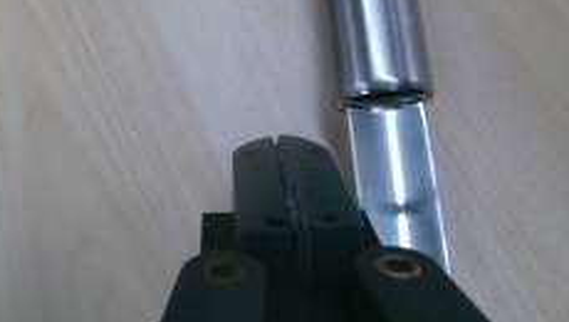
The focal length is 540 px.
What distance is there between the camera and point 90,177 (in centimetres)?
12.5

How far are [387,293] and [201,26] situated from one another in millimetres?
91

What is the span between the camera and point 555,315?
0.390ft

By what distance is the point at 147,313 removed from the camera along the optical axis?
0.118 m

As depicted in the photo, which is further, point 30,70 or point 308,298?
point 30,70

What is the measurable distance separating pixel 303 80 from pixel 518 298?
0.220ft

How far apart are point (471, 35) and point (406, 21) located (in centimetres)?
1.8

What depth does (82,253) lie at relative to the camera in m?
0.121

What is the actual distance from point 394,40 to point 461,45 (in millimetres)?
20

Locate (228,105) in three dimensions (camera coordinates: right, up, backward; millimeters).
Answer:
(-14, 14, -130)

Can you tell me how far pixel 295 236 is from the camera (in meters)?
0.079

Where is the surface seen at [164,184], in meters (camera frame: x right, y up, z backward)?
(-0.029, -0.006, -0.125)

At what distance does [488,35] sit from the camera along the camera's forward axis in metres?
0.135

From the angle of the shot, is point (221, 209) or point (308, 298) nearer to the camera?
point (308, 298)

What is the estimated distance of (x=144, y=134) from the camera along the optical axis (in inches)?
5.05

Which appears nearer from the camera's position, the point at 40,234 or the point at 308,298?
the point at 308,298

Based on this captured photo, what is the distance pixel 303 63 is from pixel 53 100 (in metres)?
0.063

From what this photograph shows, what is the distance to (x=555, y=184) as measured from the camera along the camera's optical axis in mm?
126

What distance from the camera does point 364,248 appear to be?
0.261 feet

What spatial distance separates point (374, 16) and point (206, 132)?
4.8 cm

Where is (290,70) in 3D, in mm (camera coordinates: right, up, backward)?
(1, 22, -132)
